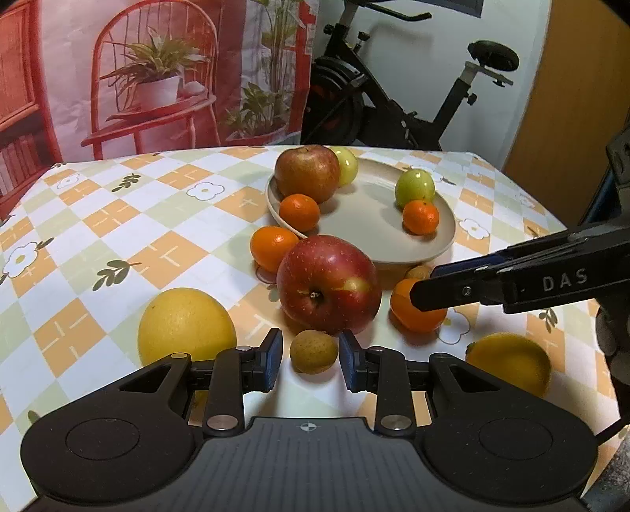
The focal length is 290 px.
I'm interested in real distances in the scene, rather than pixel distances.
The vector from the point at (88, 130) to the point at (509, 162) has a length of 1170 mm.
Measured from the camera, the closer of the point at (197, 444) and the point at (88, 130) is the point at (197, 444).
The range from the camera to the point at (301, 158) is 264 mm.
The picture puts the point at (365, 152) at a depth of 455 mm.
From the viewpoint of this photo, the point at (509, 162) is 699 mm away.
